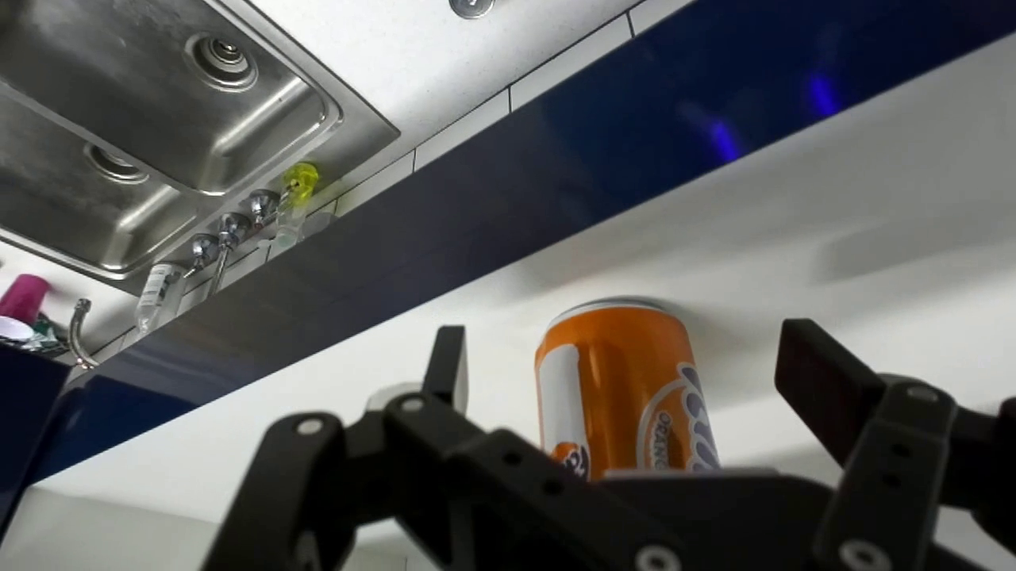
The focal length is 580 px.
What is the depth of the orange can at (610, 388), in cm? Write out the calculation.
Real span: about 5.3 cm
Endpoints: (537, 394), (699, 381)
Span in pixels = sqrt((699 - 537)^2 + (394 - 381)^2) = 163 px
Depth = focal length * real span / span in pixels = 580 * 5.3 / 163 = 18.9 cm
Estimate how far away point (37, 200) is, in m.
1.196
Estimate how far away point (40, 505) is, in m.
0.344
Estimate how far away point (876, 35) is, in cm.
14.2
